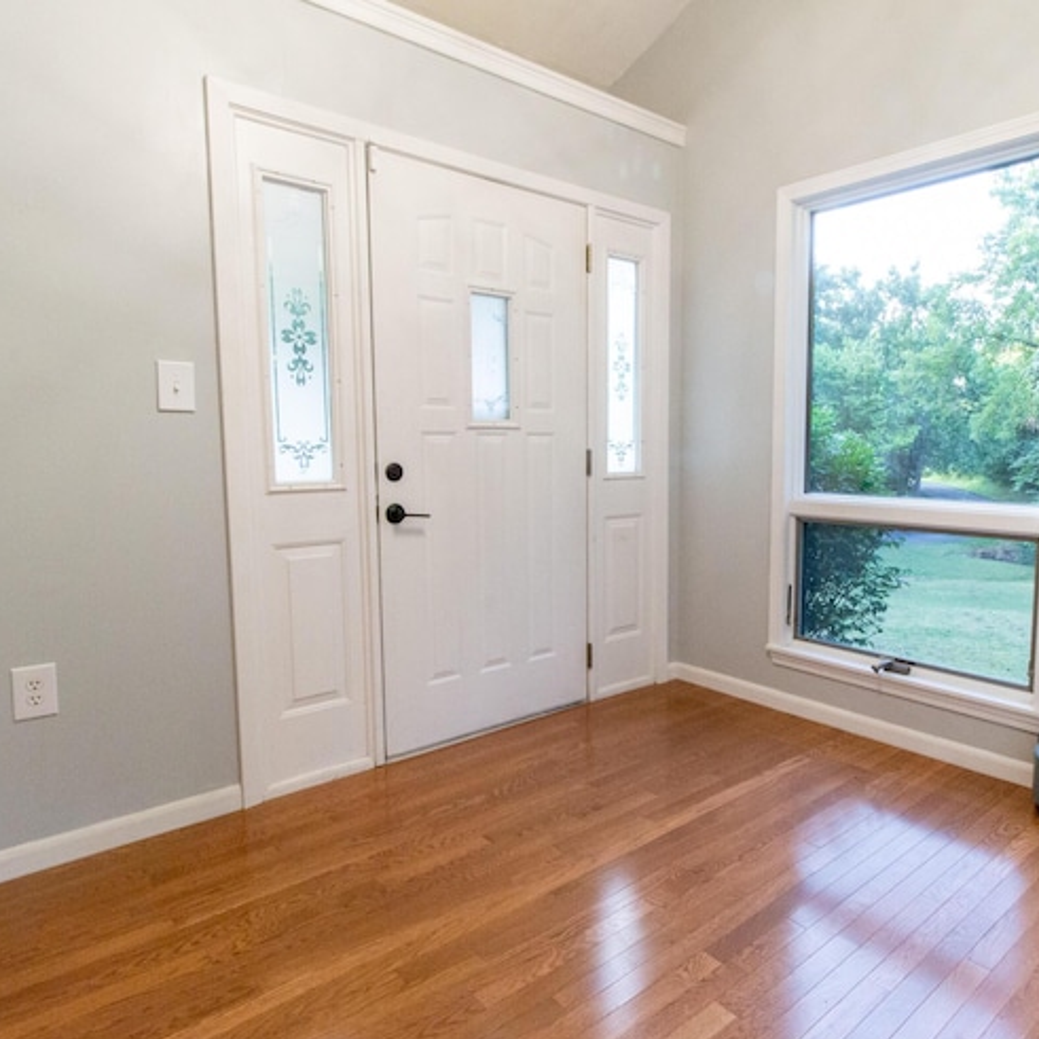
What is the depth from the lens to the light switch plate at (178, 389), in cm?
217.4
